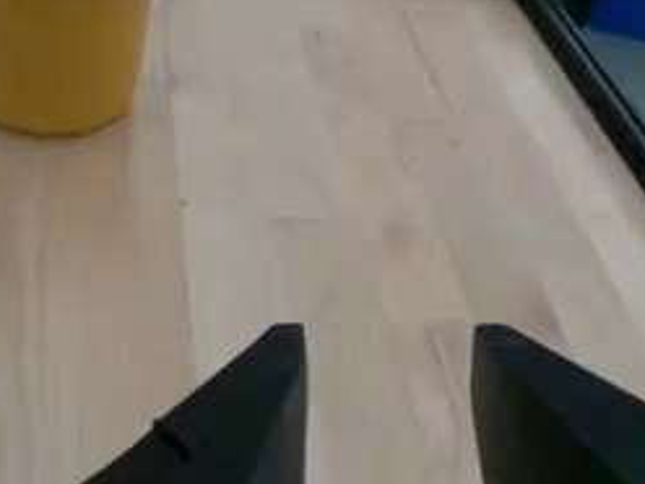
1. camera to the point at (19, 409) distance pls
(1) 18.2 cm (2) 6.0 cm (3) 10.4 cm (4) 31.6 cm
4
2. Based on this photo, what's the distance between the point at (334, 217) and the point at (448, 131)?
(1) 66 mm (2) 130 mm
2
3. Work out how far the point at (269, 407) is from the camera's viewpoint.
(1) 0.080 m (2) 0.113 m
1
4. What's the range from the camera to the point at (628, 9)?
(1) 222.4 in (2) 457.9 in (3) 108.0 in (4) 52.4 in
3
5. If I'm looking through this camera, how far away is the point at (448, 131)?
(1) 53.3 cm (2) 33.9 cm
1
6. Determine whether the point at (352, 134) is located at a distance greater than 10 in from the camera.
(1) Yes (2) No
1
